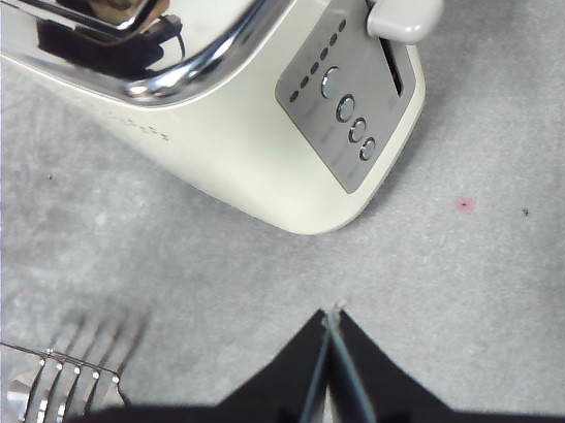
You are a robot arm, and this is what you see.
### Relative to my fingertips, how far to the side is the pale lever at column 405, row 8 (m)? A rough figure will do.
Right 0.03m

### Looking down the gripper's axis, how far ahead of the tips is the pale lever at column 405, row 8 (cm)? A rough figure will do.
~10cm

